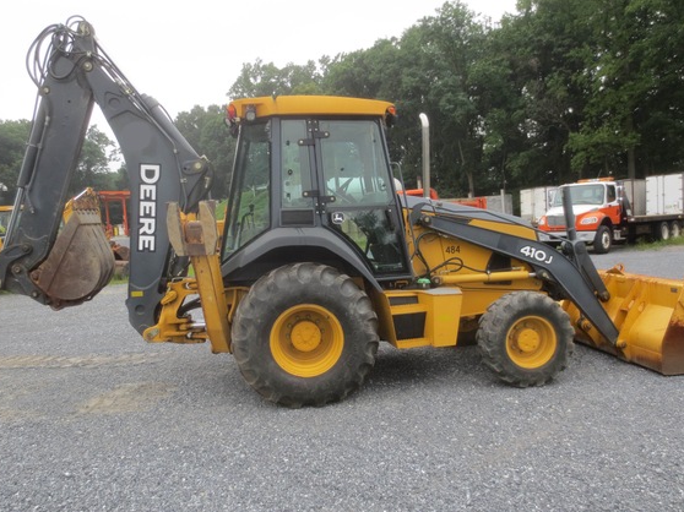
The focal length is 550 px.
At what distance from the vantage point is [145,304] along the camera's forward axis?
15.1 ft

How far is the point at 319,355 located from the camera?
442cm

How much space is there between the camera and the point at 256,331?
4153 millimetres

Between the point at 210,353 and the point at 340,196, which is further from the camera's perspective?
the point at 210,353

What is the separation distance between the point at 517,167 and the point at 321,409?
107 ft

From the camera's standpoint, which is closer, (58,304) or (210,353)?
(58,304)

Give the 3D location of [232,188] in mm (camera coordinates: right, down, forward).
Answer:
(-954, -591, 4787)

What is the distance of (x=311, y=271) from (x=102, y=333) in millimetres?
4599

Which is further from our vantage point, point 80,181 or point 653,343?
point 80,181

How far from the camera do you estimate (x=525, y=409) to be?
4107 mm

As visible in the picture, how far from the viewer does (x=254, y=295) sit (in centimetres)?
418

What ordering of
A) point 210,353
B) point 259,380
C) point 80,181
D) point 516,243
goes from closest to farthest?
point 259,380, point 516,243, point 210,353, point 80,181

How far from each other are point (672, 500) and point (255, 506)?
6.96ft

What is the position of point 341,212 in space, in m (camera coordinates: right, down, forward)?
(-0.01, -0.36, 4.56)

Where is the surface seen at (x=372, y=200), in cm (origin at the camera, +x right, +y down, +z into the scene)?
(25, -47, 463)

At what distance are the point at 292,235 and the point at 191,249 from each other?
78cm

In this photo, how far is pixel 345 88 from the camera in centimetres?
3842

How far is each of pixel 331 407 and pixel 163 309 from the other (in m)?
1.60

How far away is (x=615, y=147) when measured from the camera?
98.3ft

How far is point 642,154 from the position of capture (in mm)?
32178

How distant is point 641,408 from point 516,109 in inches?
1331

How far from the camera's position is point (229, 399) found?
453 cm

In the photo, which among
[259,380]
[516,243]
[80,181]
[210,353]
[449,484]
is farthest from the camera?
[80,181]
